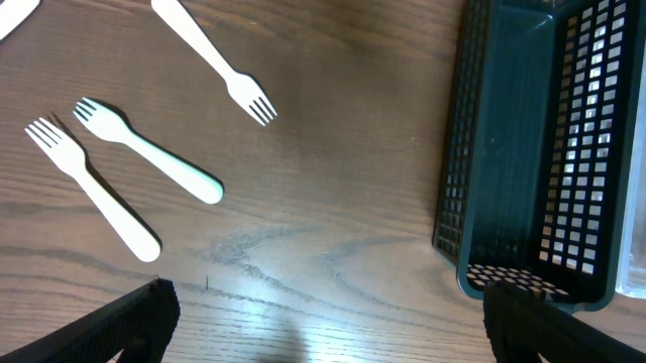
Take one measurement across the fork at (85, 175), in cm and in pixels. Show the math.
Actual span ≈ 16.8 cm
Edges: (36, 121), (157, 256)
Span in the image = √((157 − 36)² + (256 − 121)²) = 181 px
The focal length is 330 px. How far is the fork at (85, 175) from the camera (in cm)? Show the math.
Distance from the camera = focal length × actual span / span in the image = 330 × 16.8 / 181 = 30.6 cm
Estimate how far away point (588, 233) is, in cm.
27.1
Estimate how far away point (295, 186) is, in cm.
32.1
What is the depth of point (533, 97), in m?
0.338
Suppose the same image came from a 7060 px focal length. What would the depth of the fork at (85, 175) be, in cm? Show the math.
Distance from the camera = focal length × actual span / span in the image = 7060 × 16.8 / 181 = 655.3 cm
